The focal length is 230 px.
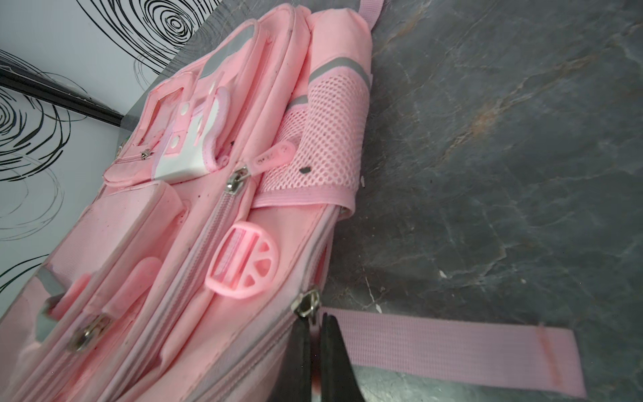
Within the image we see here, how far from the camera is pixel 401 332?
0.14 m

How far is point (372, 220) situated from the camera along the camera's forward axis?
170 millimetres

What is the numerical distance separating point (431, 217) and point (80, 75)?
2.997 feet

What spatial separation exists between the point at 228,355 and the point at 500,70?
20.8 centimetres

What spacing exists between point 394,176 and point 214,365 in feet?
0.48

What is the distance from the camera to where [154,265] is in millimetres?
143

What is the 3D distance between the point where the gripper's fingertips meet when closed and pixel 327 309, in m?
0.09

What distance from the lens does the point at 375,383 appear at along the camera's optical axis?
149 millimetres

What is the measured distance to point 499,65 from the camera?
14.0 cm

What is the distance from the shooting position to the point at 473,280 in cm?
12.9

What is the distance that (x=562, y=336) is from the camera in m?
0.10

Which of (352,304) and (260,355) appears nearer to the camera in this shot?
(260,355)

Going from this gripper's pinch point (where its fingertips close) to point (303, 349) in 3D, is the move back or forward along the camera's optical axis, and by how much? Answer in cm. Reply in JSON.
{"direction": "back", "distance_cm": 2.3}

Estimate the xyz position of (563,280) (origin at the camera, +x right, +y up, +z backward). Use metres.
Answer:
(0.121, -0.037, -0.109)

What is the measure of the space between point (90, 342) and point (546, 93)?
28.1cm

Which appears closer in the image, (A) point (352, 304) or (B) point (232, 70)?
(A) point (352, 304)

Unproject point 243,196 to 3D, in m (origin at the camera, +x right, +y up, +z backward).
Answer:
(-0.040, 0.002, -0.128)

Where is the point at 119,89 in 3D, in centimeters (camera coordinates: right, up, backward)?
(-57.0, 30.2, -65.5)

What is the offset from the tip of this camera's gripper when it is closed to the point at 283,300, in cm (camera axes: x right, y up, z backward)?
(-1.2, 1.0, -0.2)

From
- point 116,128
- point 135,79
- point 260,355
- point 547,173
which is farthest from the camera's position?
point 116,128

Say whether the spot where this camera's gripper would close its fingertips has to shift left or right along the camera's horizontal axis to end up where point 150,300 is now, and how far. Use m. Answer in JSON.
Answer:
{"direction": "left", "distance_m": 0.083}

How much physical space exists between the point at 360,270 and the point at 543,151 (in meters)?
0.12

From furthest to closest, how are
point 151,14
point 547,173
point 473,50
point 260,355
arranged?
point 151,14, point 473,50, point 547,173, point 260,355

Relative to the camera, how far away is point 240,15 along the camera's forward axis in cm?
35.6

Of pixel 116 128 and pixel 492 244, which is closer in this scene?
pixel 492 244

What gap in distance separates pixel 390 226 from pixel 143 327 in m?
0.15

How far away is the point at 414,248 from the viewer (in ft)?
0.49
